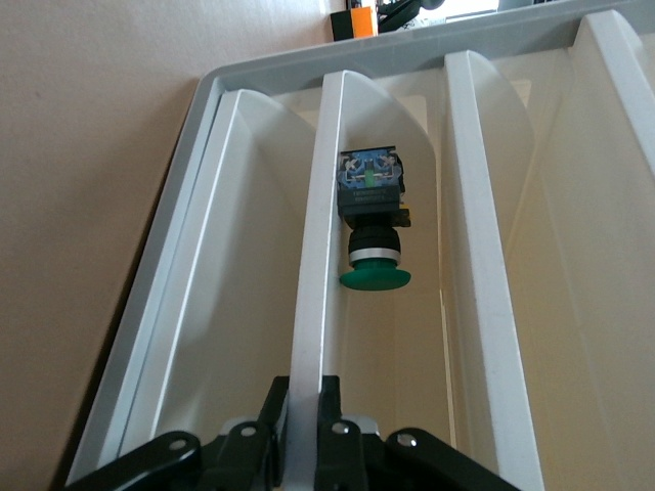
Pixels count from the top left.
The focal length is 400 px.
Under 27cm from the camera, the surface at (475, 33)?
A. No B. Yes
B
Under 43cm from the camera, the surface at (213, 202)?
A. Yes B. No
A
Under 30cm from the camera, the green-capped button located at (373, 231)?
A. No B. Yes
B
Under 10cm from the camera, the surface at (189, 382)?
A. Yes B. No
B
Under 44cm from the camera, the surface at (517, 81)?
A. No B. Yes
B
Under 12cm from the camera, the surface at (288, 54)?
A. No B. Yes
A
